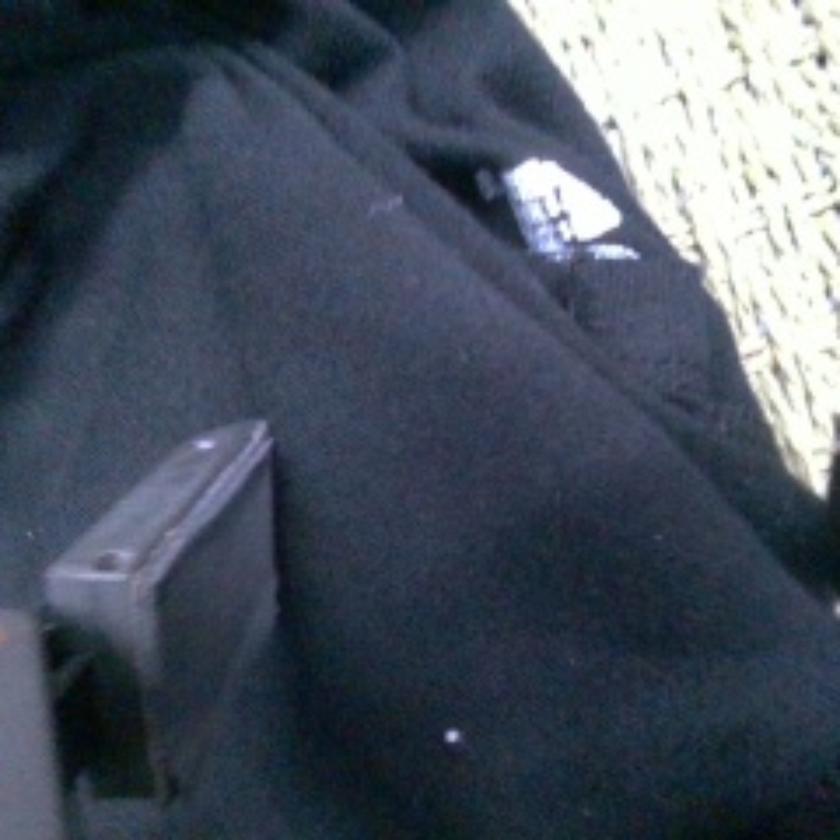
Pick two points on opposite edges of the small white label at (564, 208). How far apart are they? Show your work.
Physical size ≈ 1.5 cm
Edges: (540, 159), (587, 253)
Apparent size = √((587 - 540)² + (253 - 159)²) = 105 px
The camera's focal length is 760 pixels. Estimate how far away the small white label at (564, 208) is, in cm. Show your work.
Distance from the camera = focal length × physical size / apparent size = 760 × 1.5 / 105 = 10.9 cm
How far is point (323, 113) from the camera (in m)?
0.11
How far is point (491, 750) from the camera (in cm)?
9.0
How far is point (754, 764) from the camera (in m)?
0.09
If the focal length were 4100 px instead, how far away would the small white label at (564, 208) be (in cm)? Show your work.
Distance from the camera = focal length × physical size / apparent size = 4100 × 1.5 / 105 = 58.6 cm
